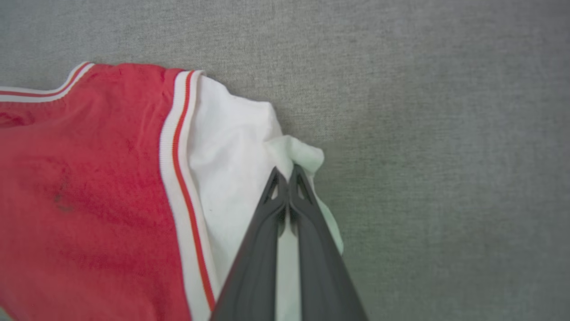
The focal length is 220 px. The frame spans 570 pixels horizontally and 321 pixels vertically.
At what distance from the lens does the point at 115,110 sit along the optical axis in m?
0.139

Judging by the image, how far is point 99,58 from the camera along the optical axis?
0.151 meters

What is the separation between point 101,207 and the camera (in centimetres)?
13.5

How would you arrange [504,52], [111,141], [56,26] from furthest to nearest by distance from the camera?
1. [56,26]
2. [111,141]
3. [504,52]

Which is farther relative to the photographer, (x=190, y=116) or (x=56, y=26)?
(x=56, y=26)

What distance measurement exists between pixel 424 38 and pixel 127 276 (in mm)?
221

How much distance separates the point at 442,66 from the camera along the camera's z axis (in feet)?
0.377

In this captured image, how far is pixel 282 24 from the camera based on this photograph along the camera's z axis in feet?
0.420

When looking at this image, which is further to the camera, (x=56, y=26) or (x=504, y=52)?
(x=56, y=26)

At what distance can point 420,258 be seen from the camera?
0.118 metres

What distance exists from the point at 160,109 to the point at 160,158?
0.098ft

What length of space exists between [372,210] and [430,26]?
0.353 feet

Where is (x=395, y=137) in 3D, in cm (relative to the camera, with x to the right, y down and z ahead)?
(6.2, -1.1, 11.9)

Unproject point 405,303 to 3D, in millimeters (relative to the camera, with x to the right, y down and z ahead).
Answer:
(70, 83, 120)

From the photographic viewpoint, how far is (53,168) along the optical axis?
0.137 meters

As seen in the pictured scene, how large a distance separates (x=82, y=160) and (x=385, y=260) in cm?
19.6

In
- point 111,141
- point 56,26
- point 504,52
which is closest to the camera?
point 504,52

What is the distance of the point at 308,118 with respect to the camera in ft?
0.408

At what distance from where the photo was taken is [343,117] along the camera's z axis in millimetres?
122

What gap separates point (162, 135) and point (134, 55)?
64 millimetres

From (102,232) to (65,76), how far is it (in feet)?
0.403

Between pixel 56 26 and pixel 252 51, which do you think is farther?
pixel 56 26

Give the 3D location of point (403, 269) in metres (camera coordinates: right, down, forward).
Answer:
(0.068, 0.063, 0.119)
